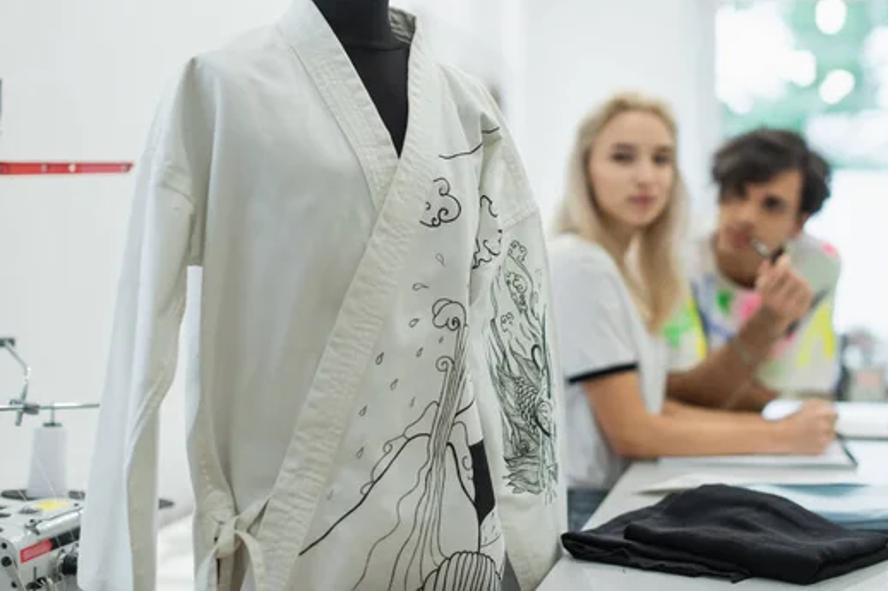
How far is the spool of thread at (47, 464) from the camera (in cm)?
128.5
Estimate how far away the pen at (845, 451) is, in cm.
215.2
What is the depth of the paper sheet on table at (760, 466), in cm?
197.9
